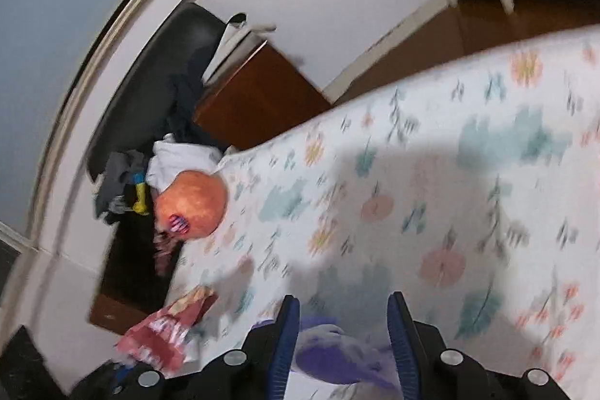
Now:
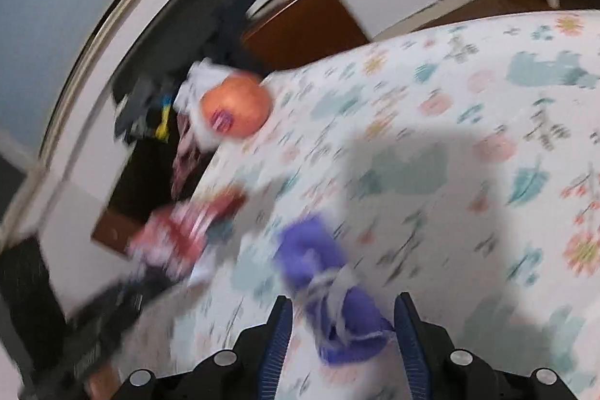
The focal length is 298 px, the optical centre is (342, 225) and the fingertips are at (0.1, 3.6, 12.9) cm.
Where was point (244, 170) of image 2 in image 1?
[208, 275]
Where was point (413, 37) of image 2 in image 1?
[351, 111]
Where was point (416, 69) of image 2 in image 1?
[355, 157]
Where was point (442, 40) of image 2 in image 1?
[382, 115]
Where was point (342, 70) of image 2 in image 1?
[285, 159]
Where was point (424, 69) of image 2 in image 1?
[363, 157]
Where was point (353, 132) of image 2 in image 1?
[298, 242]
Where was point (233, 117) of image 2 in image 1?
[188, 221]
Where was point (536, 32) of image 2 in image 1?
[487, 87]
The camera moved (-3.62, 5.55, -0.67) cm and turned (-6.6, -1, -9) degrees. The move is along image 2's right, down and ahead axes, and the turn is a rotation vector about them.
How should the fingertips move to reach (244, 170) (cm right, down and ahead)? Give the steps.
Same point in image 1: (208, 275)
Lens distortion: too large to triangulate
Estimated depth: about 30.3 cm
Right of the camera: about -10.5 cm
Down from the camera: about -5.9 cm
Offset = (right, down, depth) - fingertips = (-10.5, -5.9, 30.3) - (0.1, 3.6, 12.9) = (-10.6, -9.5, 17.4) cm
Between the fingers? no
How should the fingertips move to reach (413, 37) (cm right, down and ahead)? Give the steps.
Same point in image 1: (351, 111)
Lens distortion: too large to triangulate
Estimated depth: about 22.0 cm
Right of the camera: about 6.2 cm
Down from the camera: about -16.7 cm
Offset = (right, down, depth) - fingertips = (6.2, -16.7, 22.0) - (0.1, 3.6, 12.9) = (6.1, -20.3, 9.1) cm
Between the fingers? no
